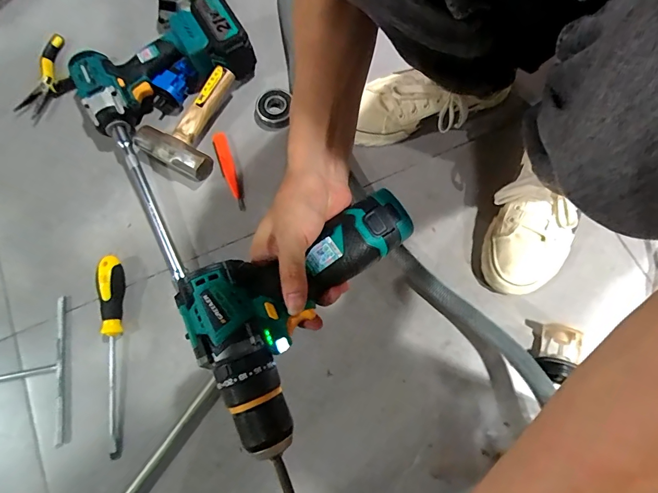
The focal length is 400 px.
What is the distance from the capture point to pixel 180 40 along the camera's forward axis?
57.7 centimetres

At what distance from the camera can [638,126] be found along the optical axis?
6.62 inches

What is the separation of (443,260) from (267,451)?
339mm

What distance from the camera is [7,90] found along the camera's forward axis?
0.714 m

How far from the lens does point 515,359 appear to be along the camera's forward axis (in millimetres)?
460

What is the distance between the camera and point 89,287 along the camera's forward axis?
1.778 ft

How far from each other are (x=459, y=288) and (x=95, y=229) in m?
0.515

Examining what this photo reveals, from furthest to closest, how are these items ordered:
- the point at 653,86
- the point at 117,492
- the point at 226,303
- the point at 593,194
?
1. the point at 117,492
2. the point at 226,303
3. the point at 593,194
4. the point at 653,86

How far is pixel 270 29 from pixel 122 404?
593 millimetres

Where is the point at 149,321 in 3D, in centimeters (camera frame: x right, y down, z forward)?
(-23.9, 10.0, 52.7)

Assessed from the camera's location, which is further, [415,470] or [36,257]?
[36,257]

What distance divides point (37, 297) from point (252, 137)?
1.203 feet

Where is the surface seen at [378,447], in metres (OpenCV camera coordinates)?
(0.060, 0.243, 0.479)

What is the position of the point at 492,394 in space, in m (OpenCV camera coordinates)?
(0.201, 0.182, 0.486)

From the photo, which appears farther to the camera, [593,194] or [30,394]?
[30,394]

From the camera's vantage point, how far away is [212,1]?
571mm

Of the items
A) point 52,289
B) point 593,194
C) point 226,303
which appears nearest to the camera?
point 593,194

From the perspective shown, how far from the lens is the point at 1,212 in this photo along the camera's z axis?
0.570m

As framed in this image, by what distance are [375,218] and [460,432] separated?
31.5 centimetres

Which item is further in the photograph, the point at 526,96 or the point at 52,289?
the point at 526,96

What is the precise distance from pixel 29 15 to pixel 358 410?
872 mm

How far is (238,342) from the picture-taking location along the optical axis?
0.300 m

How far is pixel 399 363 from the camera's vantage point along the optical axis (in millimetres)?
505
